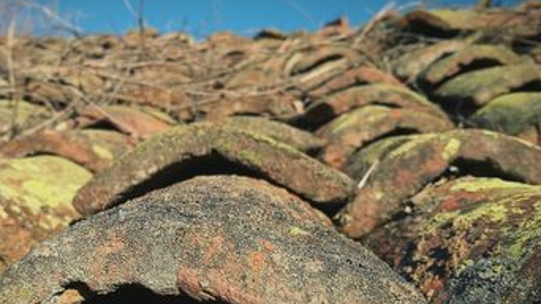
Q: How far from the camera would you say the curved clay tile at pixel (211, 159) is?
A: 41.7 cm
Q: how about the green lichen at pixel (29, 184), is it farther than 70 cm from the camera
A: no
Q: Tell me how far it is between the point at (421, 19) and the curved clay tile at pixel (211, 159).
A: 72.6 cm
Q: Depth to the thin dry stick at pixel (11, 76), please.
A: 89.6 cm
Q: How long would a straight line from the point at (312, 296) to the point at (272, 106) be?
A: 57.0 cm
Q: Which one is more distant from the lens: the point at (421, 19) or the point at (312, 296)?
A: the point at (421, 19)
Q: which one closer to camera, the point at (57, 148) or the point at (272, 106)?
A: the point at (57, 148)
